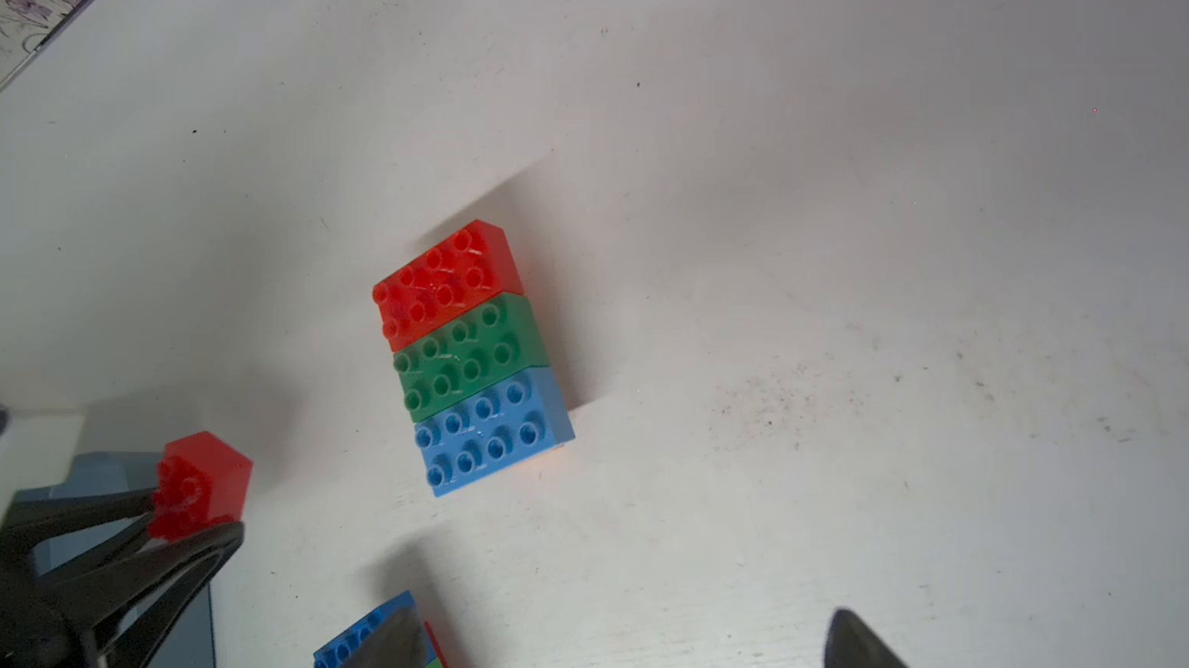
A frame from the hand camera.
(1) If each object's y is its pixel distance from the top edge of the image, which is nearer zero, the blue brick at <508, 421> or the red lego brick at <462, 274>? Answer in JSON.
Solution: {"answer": "the red lego brick"}
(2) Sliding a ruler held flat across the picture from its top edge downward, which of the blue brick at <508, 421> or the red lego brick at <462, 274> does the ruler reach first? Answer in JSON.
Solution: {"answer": "the red lego brick"}
